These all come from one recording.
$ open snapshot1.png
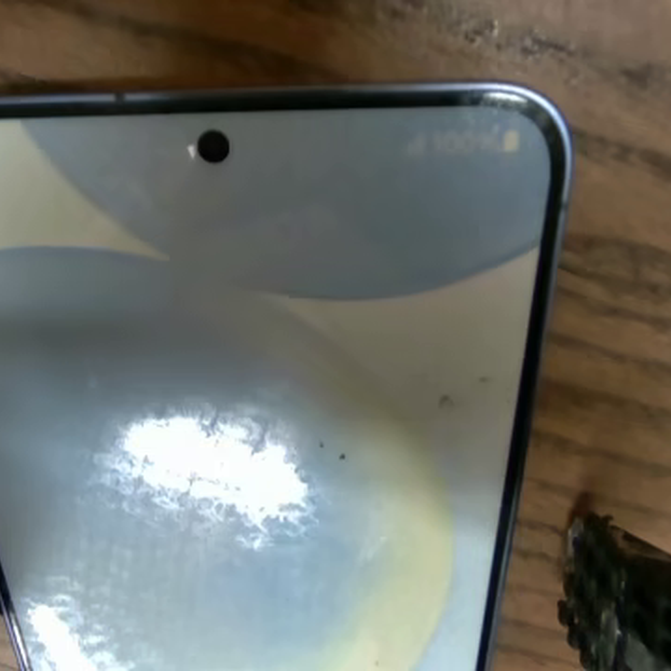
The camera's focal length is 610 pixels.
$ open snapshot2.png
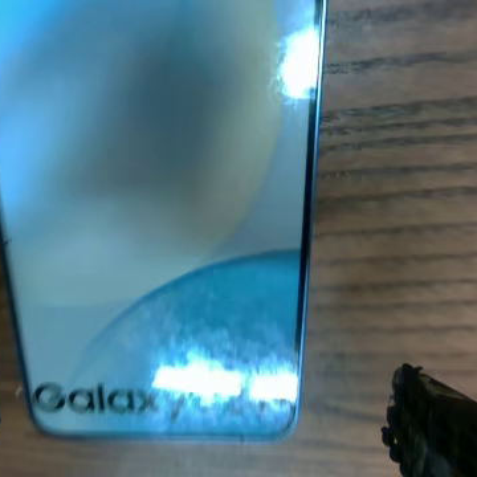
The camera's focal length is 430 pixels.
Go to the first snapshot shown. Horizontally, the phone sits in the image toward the left.
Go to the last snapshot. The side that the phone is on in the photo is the left.
